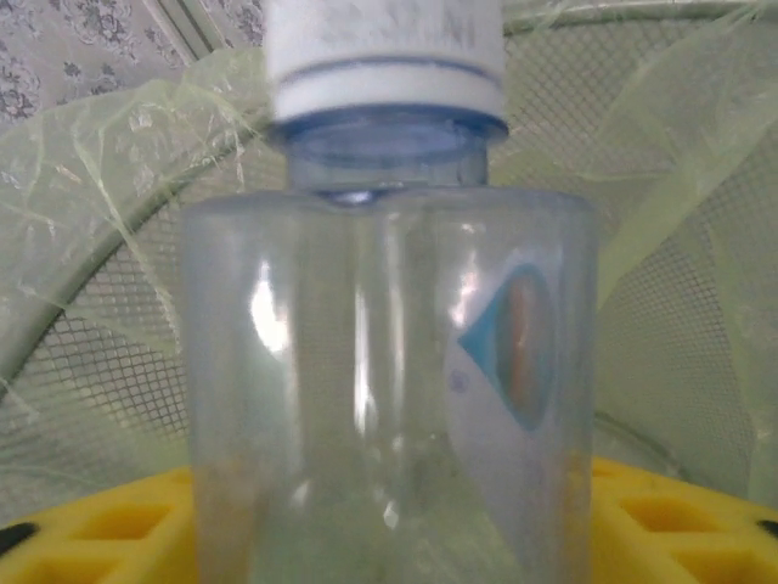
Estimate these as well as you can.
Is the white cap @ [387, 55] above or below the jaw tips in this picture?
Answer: above
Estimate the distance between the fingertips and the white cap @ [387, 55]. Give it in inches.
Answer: roughly 2.9 inches
